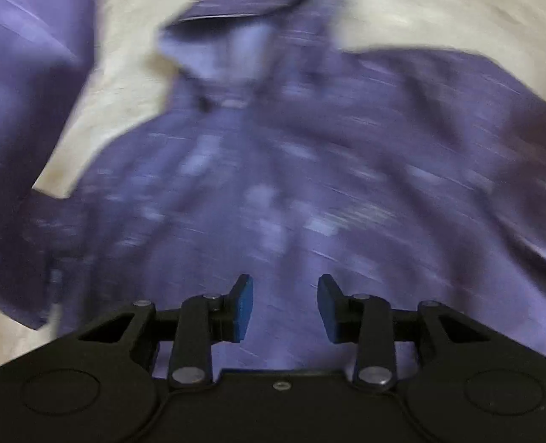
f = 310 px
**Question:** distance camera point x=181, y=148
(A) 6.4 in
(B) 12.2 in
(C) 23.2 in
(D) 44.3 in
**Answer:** B

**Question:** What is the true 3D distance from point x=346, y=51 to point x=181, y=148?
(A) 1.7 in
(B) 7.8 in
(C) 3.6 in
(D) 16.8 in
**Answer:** B

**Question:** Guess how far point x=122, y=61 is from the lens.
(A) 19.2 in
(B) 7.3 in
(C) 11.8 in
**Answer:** A

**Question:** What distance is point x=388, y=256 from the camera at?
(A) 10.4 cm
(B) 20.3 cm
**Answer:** B

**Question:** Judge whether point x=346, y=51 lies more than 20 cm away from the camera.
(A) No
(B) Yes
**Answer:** B

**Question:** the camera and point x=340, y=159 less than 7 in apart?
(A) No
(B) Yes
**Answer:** A

